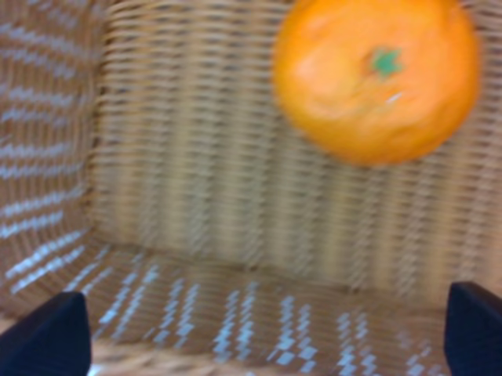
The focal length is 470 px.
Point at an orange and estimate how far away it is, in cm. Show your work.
Location: (377, 77)
Opposite edges: (273, 82), (477, 82)
Apparent span = 477 - 273 = 204 px
Physical span ≈ 6.7 cm
Distance = focal length · physical span / apparent span = 470 · 6.7 / 204 = 15.4 cm
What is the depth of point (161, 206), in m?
0.22
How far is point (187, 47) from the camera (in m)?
0.21
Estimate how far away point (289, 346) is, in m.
0.18
